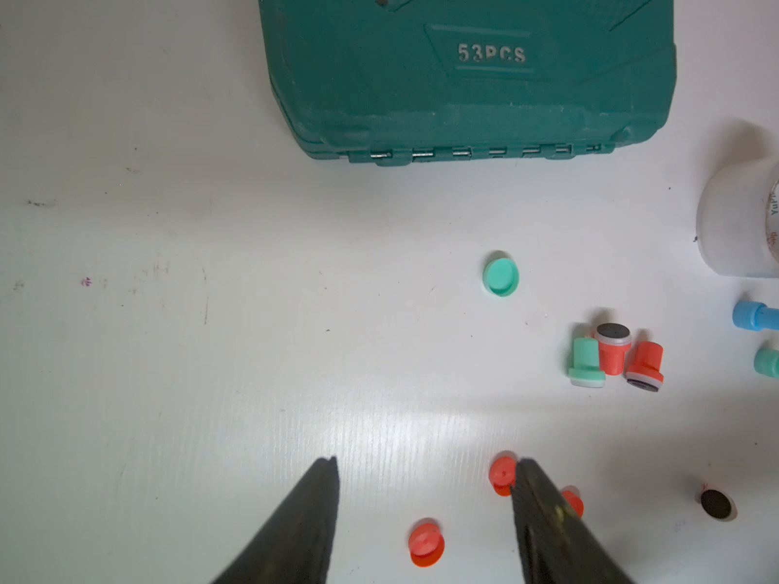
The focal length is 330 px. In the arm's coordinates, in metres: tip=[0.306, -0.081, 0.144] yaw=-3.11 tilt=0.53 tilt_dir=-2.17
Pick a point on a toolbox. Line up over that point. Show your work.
Toolbox: pixel (467, 76)
Where the gripper would land: (363, 361)
Offset right in the image ≈ 0.047 m
Offset up in the image ≈ 0.151 m
Image right, in the arm's axes = (cos(yaw), sin(yaw)) = (cos(-3.11), sin(-3.11)) = (-1.000, -0.032)
Image up, in the arm's axes = (-sin(yaw), cos(yaw)) = (0.032, -1.000)
Move = offset right × image right + offset up × image up = 0.047 × (-1.000, -0.032) + 0.151 × (0.032, -1.000) = (-0.042, -0.153) m
New position = tip + move = (0.306, -0.081) + (-0.042, -0.153) = (0.264, -0.234) m
Distance to move = √((-0.042)² + (-0.153)²) = 0.159 m
Lined up before the move (within 0.02 m)? 0.159 ≥ 0.02, so no
